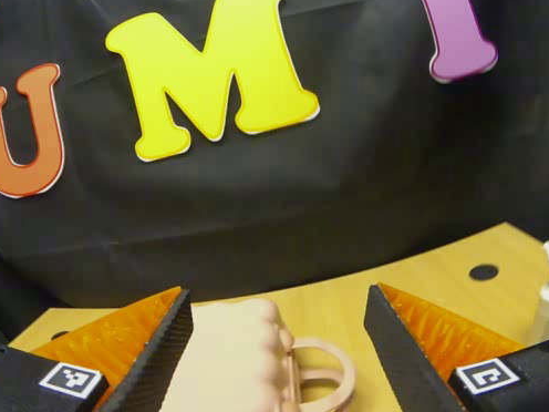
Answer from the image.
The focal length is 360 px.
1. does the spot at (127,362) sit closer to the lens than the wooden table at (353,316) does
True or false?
True.
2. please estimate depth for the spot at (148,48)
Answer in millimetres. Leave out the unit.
506
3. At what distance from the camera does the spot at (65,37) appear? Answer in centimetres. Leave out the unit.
51.7
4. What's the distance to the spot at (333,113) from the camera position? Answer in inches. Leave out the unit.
20.6
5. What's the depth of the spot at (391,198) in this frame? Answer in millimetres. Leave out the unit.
573
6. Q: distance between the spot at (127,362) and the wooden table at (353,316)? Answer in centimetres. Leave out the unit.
47.2
